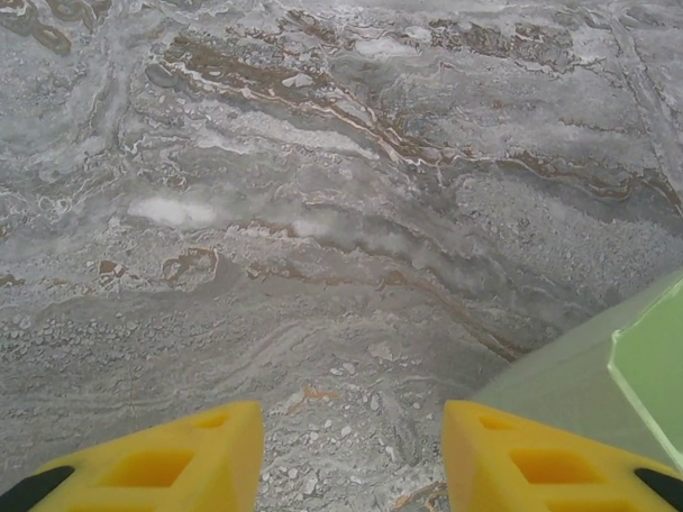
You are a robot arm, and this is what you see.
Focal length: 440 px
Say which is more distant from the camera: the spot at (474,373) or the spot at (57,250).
The spot at (474,373).
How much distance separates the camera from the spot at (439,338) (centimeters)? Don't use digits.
Nineteen centimetres.
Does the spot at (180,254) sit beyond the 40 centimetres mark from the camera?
No.
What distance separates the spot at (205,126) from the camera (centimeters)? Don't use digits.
Twenty centimetres.
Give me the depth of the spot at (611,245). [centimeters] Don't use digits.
Twenty-five centimetres.
